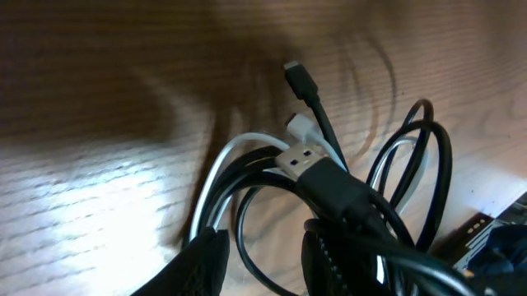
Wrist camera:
Along the tool's pointing axis, how far past the tip is the USB plug seen at [300, 156]? Use a full sentence.
=> Moving straight along its axis, the tool tip reaches the level of the USB plug seen at [300, 156] after 1.6 cm.
Give me the in-plane correction for aiming the gripper at the USB plug seen at [300, 156]. Use a full sentence.
=> Getting the TCP in line with the USB plug seen at [300, 156] takes 1.4 cm to the right and 2.6 cm up.
